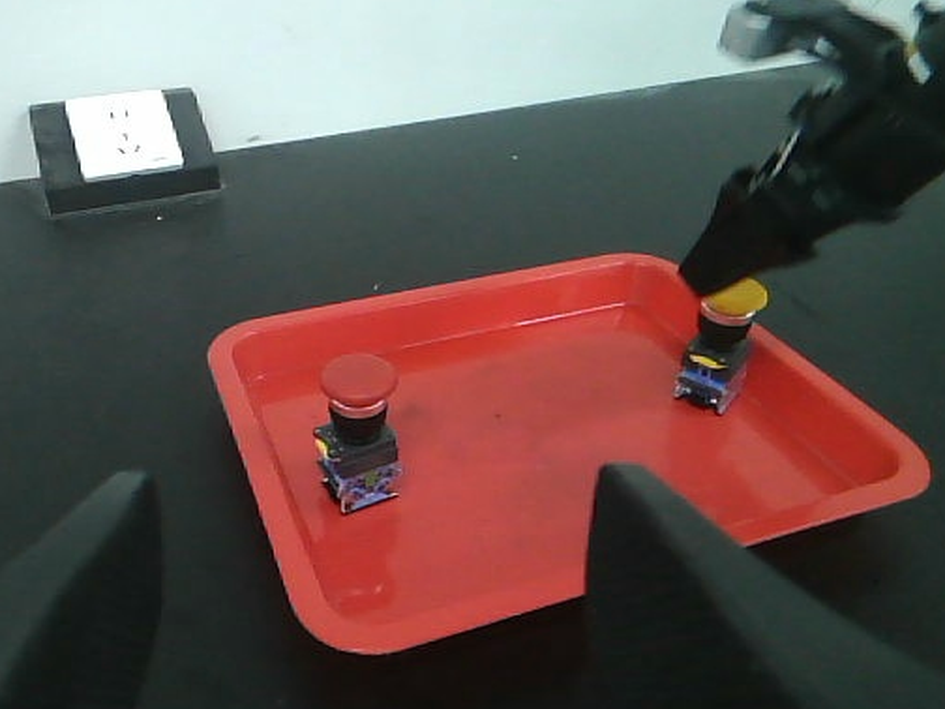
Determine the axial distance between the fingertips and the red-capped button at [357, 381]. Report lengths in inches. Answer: 12.0
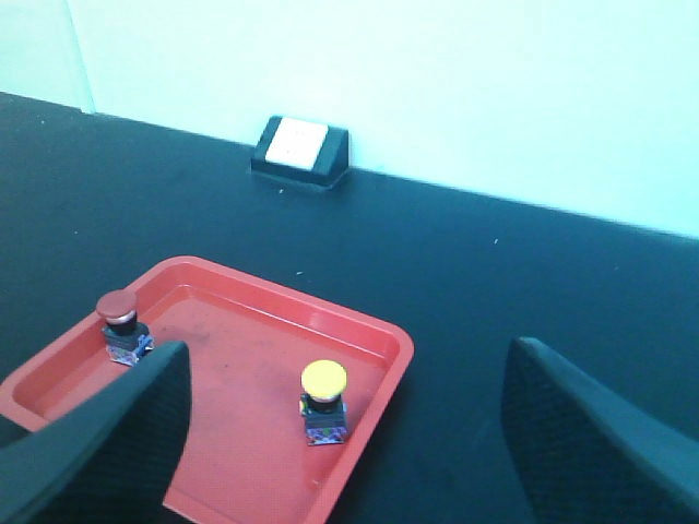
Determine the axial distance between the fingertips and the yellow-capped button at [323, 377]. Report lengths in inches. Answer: 11.2
